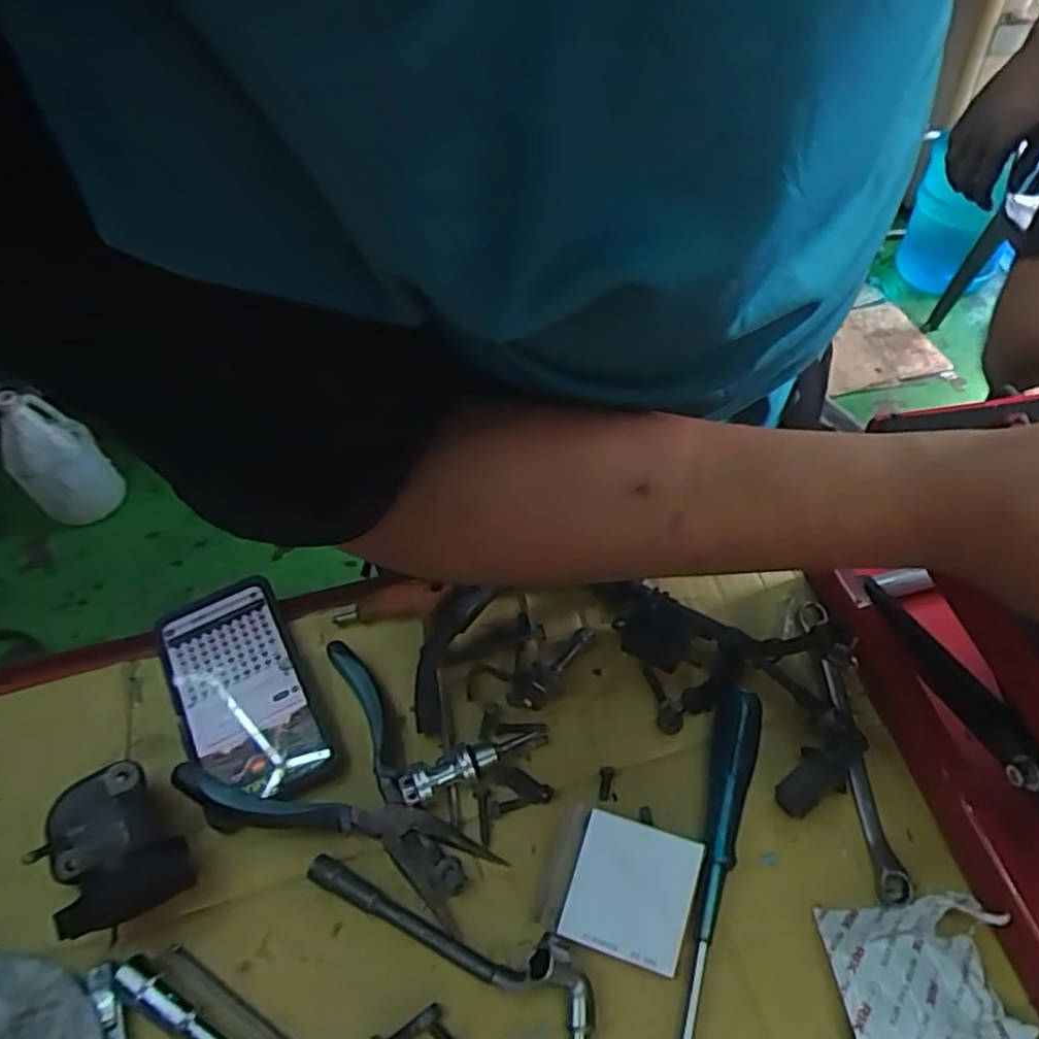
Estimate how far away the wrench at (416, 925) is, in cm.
39.1
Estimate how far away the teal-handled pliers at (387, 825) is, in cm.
42.3
